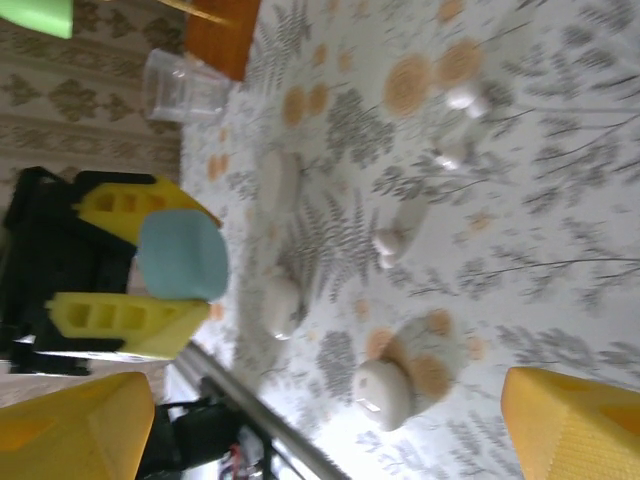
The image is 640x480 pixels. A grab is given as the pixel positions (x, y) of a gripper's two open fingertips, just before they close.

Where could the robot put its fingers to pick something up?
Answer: [[441, 72], [511, 137]]

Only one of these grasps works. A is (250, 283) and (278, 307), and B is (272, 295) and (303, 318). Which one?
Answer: B

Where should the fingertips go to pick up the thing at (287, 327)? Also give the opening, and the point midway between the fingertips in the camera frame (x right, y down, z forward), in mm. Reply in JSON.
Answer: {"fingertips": [[287, 350], [289, 262]], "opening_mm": 88, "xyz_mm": [-34, 67, 388]}

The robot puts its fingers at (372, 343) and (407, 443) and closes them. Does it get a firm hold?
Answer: Yes

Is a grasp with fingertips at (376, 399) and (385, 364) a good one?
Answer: No

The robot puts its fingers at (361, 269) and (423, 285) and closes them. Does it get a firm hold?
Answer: No

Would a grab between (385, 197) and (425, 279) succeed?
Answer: No

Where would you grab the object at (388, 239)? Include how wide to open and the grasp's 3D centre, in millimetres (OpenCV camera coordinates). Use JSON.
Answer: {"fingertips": [[373, 207], [410, 289]], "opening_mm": 67, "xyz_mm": [49, 5, 280]}

